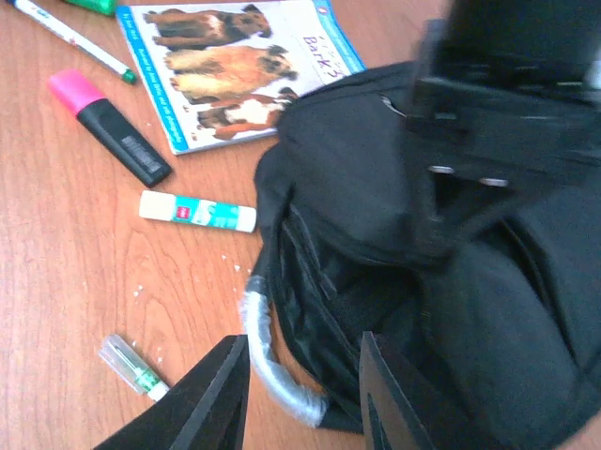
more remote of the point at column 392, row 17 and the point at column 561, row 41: The point at column 392, row 17.
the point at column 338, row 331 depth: 24.9 cm.
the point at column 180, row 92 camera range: 30.5 cm.
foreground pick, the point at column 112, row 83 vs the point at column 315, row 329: The point at column 315, row 329.
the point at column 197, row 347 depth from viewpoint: 25.1 cm.
